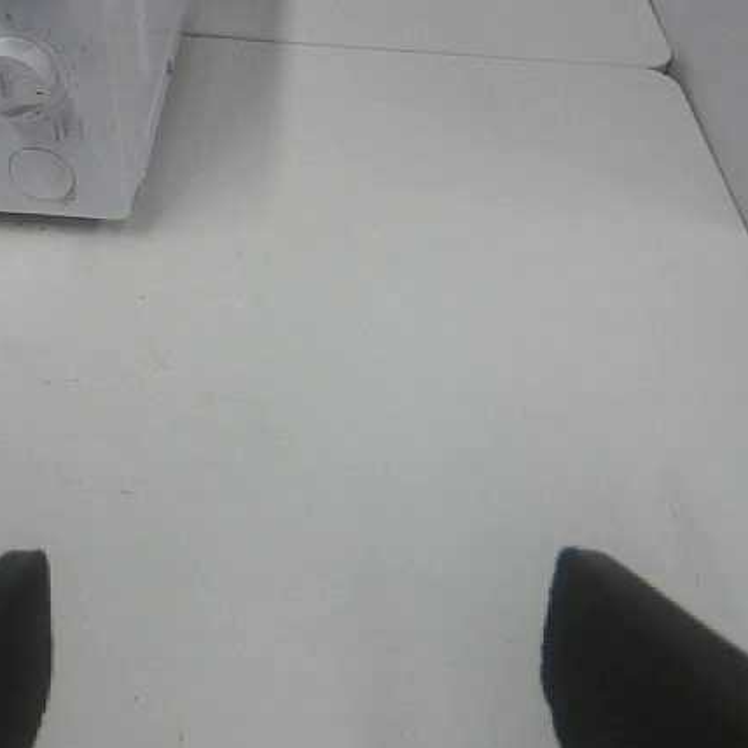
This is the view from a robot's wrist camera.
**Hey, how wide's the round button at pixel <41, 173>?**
roughly 34 mm

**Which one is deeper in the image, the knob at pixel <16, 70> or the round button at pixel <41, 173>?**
My answer is the round button.

